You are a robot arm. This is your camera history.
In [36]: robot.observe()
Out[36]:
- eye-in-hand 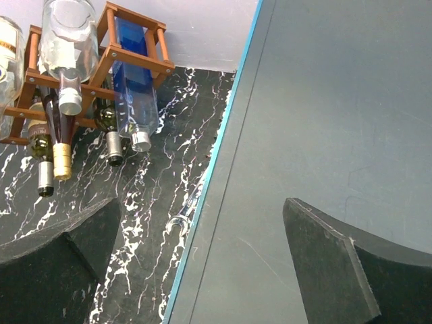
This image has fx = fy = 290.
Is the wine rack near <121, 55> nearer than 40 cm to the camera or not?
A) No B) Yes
A
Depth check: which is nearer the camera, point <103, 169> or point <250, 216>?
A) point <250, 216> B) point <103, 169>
A
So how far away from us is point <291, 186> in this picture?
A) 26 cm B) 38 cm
A
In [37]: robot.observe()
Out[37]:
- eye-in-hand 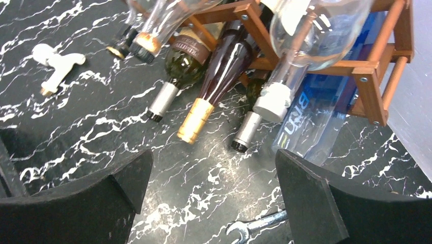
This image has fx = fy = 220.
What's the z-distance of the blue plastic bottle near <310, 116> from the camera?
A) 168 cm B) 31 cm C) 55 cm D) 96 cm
B
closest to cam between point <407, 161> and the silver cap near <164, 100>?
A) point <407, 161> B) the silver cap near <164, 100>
B
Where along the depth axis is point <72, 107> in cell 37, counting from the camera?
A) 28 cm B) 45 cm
B
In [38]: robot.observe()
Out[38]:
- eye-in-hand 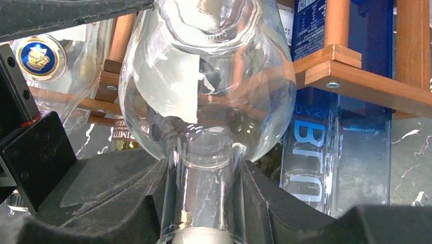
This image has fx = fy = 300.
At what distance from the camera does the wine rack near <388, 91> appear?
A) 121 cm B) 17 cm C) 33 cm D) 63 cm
B
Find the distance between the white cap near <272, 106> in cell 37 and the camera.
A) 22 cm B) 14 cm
A
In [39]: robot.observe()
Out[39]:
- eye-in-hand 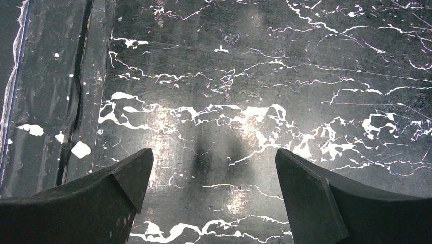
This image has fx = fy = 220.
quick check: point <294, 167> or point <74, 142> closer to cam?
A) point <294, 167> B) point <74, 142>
A
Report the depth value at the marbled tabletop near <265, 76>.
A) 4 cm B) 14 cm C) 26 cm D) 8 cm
C
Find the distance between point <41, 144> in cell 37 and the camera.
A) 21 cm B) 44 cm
B
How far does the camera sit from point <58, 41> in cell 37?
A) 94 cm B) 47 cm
B
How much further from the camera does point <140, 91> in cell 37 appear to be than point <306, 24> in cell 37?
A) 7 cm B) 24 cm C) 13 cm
B
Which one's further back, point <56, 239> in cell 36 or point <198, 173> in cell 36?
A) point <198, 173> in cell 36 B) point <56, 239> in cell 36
A
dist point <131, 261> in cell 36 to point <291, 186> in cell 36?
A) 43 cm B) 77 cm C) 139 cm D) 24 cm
A
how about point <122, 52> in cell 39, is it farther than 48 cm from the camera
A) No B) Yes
A
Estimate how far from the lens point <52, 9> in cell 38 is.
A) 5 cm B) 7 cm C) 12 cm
C
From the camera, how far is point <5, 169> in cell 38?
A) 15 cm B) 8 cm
A
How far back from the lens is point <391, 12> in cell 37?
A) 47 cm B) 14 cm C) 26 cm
C
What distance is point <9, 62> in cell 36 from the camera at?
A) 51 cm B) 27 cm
A
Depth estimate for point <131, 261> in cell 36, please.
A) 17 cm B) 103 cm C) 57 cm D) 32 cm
C
